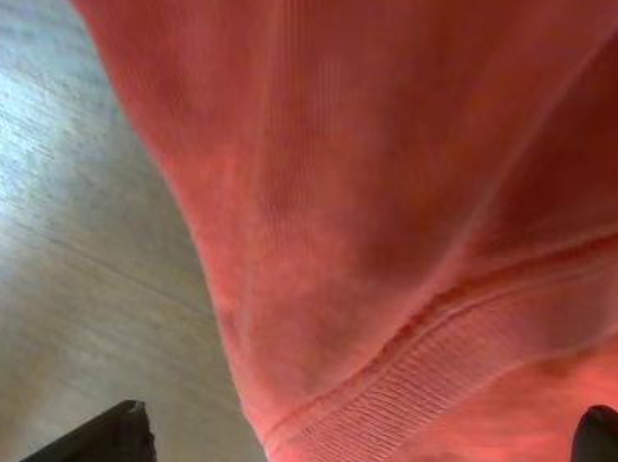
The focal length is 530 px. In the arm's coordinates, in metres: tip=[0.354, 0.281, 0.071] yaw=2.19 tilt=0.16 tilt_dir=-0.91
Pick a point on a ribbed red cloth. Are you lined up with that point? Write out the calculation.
Ribbed red cloth: at (522, 154)
Where the gripper would land: (397, 275)
Error right in the picture ≈ 0.030 m
Error up in the picture ≈ 0.034 m
Picture right, in the arm's axes = (cos(yaw), sin(yaw)) = (cos(2.19), sin(2.19)) = (-0.580, 0.814)
Picture up, in the arm's axes = (-sin(yaw), cos(yaw)) = (-0.814, -0.580)
Move = error right × picture right + error up × picture up = 0.030 × (-0.580, 0.814) + 0.034 × (-0.814, -0.580) = (-0.045, 0.005) m
Target = tip + move = (0.354, 0.281) + (-0.045, 0.005) = (0.309, 0.286) m
Distance to move = √((-0.045)² + 0.005²) = 0.045 m
Lined up (within 0.02 m)? 0.045 ≥ 0.02, so no
